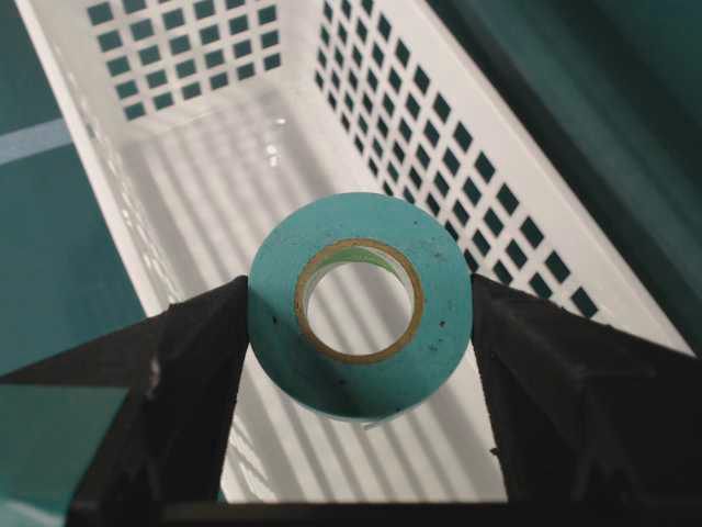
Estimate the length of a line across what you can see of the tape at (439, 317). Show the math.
Physical size: about 4.6 cm
Opposite edges: (247, 307), (472, 307)
Size in the image = 472 - 247 = 225 px
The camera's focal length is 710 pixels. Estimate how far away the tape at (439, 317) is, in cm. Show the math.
Distance from the camera = focal length * physical size / size in the image = 710 * 4.6 / 225 = 14.5 cm
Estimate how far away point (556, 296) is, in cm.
25.6
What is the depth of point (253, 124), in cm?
39.2
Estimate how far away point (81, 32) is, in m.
0.308
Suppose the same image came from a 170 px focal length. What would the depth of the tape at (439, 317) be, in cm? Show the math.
Distance from the camera = focal length * physical size / size in the image = 170 * 4.6 / 225 = 3.5 cm
